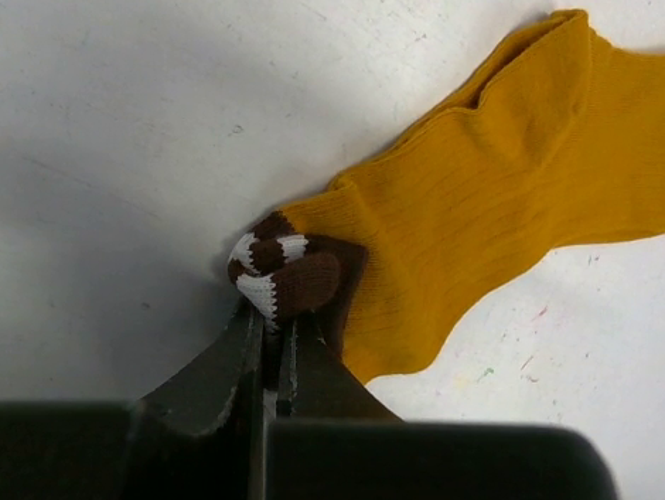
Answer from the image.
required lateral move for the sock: Right
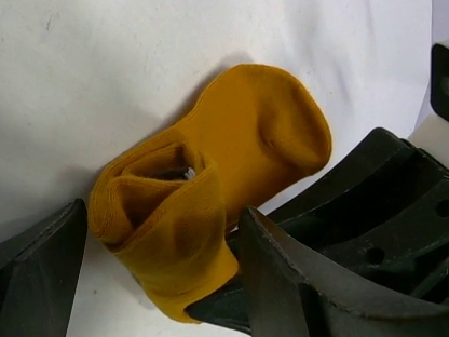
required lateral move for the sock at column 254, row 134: Right
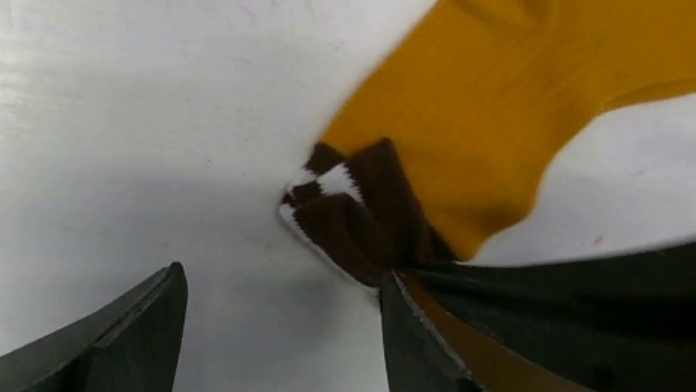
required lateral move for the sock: Right
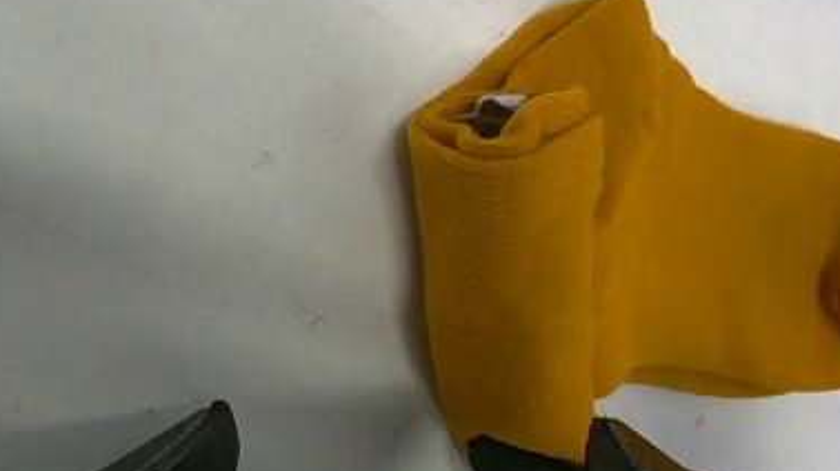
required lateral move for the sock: Right
